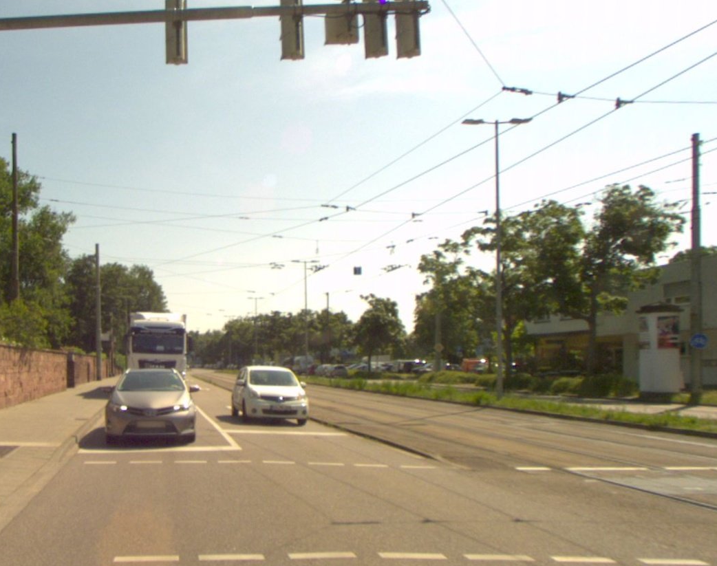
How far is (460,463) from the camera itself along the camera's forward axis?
11224 mm

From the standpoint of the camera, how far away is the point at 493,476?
10.1 meters

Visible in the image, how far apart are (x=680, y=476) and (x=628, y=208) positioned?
28827mm

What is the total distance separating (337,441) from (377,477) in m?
4.63

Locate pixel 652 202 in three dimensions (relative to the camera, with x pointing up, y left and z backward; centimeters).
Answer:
(354, -1319, -3767)

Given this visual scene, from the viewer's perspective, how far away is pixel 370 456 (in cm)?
1157

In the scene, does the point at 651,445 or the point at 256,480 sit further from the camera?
the point at 651,445

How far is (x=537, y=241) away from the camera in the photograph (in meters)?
39.0

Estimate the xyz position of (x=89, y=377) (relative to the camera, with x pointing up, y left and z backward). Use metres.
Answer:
(-6.23, 18.11, -39.31)

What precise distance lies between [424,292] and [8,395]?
32.6 m

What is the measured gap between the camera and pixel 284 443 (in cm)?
1268

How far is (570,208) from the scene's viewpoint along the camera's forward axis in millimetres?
39009

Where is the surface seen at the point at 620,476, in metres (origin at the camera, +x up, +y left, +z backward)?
(-2.94, -3.62, -10.67)

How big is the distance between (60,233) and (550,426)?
44057mm

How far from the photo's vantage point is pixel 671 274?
42655mm

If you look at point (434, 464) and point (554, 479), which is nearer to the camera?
point (554, 479)

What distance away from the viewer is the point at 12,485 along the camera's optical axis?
23.6ft

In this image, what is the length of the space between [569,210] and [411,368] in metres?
41.1

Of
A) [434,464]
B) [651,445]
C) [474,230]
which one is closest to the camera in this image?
[434,464]

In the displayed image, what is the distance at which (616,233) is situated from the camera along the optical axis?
37206 millimetres

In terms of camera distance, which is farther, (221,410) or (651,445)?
(221,410)

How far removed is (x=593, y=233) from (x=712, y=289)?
6.86m

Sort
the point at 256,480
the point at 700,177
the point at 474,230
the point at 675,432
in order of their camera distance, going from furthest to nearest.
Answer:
the point at 474,230 → the point at 700,177 → the point at 675,432 → the point at 256,480
